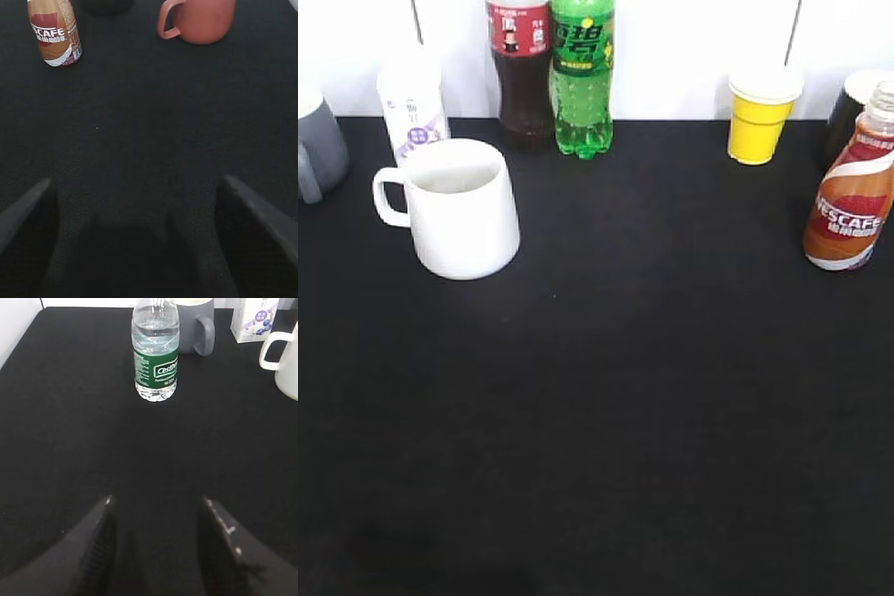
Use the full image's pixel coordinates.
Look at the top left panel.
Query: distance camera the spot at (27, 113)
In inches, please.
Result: It's 12.5 in away.
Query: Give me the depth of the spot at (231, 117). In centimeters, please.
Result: Approximately 31.7 cm.
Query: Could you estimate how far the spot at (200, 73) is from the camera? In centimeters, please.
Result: The spot at (200, 73) sits about 35.5 cm away.
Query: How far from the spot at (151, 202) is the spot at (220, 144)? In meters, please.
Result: I get 0.091 m.
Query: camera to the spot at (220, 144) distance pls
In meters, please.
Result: It's 0.297 m away.
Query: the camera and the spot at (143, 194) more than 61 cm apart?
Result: No.
